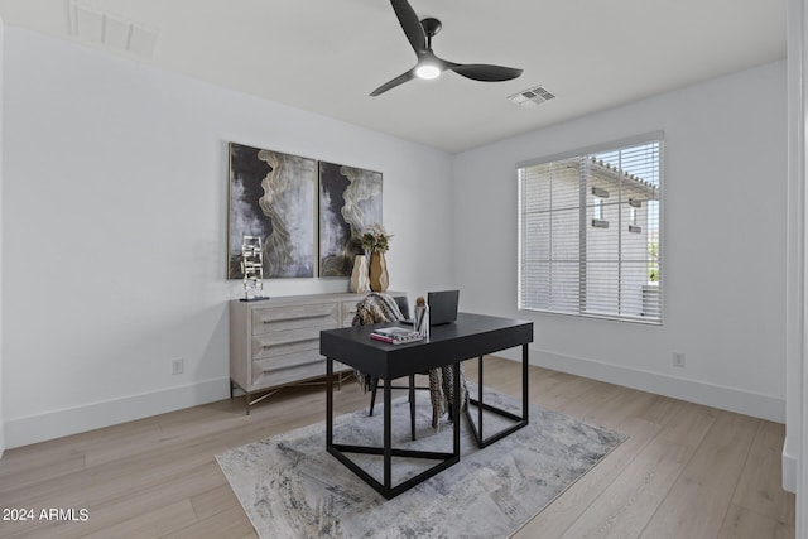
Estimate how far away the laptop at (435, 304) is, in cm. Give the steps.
Edges: (414, 308), (458, 308)
Physical size ~ 28.5 cm
Size in pixels = 458 - 414 = 44 px
Focal length ~ 380 px
Distance = focal length * physical size / size in pixels = 380 * 28.5 / 44 = 246.1 cm
